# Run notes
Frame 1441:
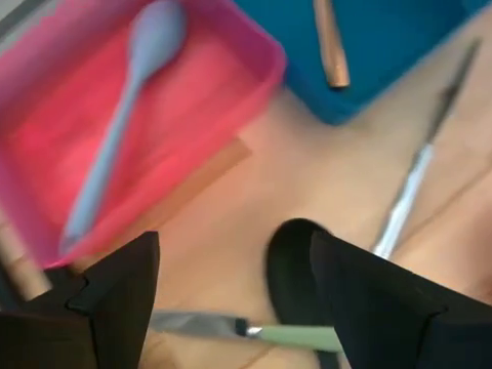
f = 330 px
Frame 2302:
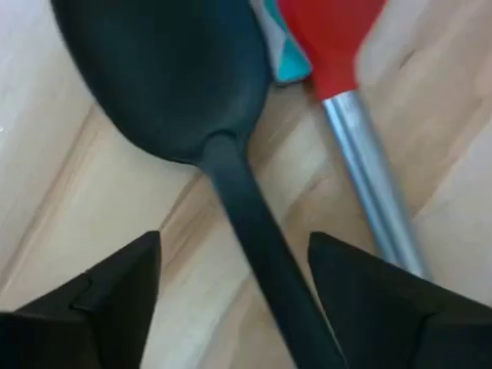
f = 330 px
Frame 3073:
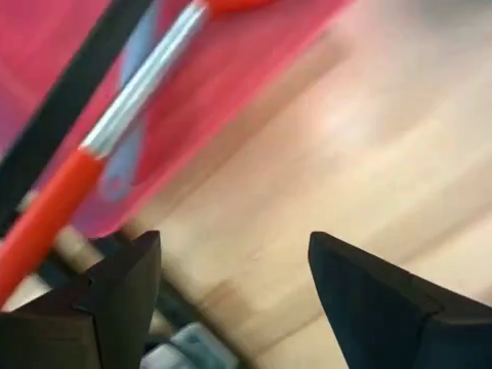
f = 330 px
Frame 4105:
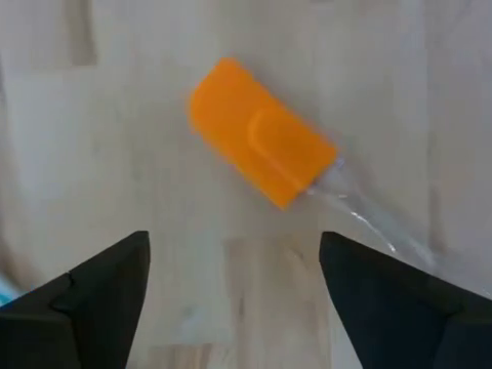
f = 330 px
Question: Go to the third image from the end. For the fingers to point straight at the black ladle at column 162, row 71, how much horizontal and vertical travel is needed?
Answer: left 2.7 cm, up 5.4 cm

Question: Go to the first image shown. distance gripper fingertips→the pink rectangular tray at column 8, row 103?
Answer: 33.0 cm

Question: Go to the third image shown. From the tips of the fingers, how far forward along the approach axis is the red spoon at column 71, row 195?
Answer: 6.3 cm

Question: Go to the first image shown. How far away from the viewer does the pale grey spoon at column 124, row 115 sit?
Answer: 31.6 cm

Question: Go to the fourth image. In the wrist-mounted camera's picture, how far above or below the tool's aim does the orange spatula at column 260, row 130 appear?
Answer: up 3.2 cm

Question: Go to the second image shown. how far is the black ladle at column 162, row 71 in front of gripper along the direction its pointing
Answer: 4.0 cm

